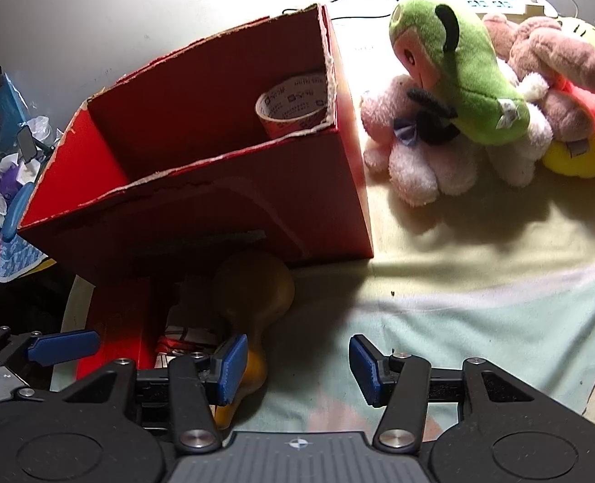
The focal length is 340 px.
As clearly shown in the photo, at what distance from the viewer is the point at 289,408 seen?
21.6 centimetres

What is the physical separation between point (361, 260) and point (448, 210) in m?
0.083

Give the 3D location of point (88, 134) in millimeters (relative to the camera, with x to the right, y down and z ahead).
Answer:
(-245, -129, 329)

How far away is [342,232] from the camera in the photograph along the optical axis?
0.744 feet

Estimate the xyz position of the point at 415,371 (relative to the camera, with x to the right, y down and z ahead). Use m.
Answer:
(0.033, 0.036, 0.085)

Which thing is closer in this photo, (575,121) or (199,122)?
(575,121)

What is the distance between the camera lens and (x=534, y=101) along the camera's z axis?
206 mm

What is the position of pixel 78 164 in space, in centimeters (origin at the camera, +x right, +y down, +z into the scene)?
(-24.3, -8.9, 31.4)

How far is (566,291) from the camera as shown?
0.187 metres

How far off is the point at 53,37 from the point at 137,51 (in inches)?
9.26

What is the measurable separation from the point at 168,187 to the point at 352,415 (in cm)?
18.3

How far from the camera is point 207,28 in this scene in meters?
0.600

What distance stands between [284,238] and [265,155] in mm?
79

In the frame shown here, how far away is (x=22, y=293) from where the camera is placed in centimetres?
87.7

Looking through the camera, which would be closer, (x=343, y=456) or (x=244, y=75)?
(x=343, y=456)

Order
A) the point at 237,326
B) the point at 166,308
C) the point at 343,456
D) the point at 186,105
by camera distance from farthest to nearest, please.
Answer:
the point at 186,105 → the point at 166,308 → the point at 237,326 → the point at 343,456

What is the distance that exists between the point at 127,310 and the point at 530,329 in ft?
1.002

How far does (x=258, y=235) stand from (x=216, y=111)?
0.654 ft

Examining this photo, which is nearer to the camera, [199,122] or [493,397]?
[493,397]

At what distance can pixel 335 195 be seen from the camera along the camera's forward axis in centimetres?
19.3

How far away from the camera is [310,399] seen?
0.706ft

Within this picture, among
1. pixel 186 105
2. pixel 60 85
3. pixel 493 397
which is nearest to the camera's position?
pixel 493 397

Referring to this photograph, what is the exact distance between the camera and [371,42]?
1.379 feet
